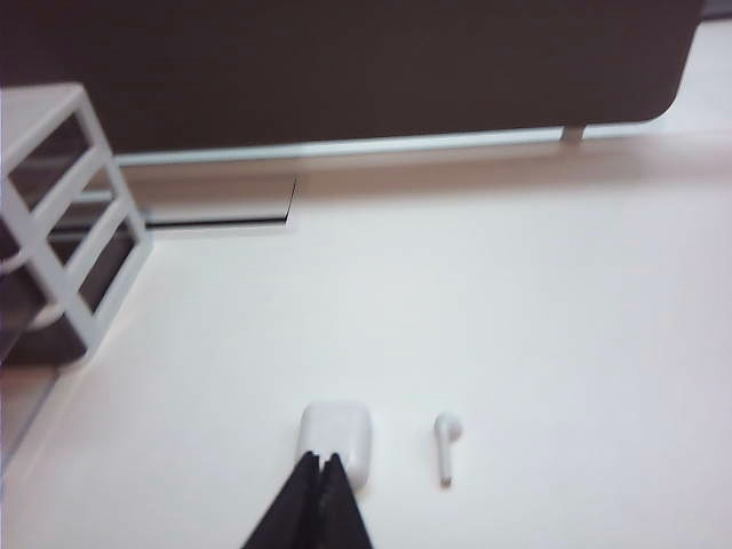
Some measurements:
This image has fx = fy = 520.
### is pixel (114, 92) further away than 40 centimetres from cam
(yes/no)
Yes

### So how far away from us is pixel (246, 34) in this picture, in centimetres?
50.3

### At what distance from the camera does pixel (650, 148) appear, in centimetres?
58.8

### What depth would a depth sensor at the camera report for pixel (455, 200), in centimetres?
53.3

